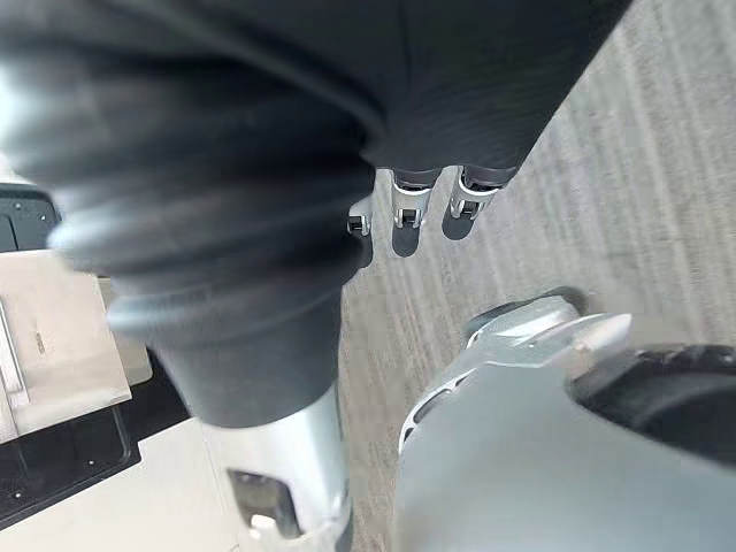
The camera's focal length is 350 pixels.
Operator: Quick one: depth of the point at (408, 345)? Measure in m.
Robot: 0.698 m
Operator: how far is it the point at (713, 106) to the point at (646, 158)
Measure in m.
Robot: 0.076 m
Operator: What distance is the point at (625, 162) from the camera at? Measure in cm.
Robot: 43.3 cm
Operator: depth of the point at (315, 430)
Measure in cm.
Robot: 6.6 cm
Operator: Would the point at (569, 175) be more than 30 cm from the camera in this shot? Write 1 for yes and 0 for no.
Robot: 1
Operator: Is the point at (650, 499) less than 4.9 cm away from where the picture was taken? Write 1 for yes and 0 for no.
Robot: 0
